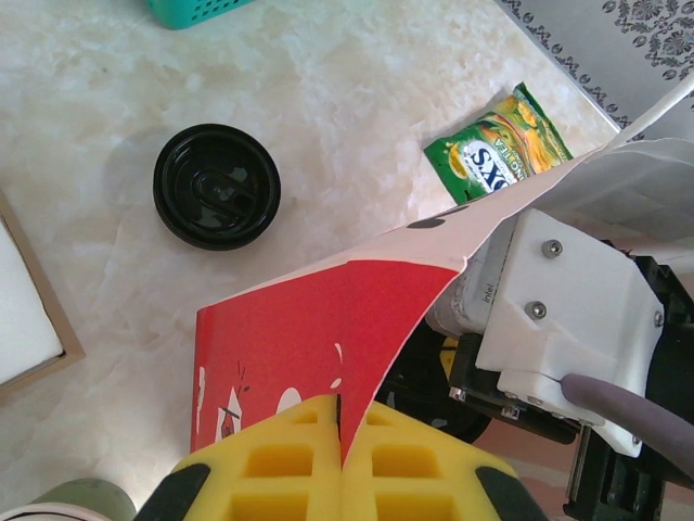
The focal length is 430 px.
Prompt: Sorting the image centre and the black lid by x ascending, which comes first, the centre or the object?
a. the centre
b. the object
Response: b.

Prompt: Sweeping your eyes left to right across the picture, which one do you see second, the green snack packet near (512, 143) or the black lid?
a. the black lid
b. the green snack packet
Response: b.

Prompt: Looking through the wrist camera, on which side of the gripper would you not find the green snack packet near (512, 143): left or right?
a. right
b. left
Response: b.

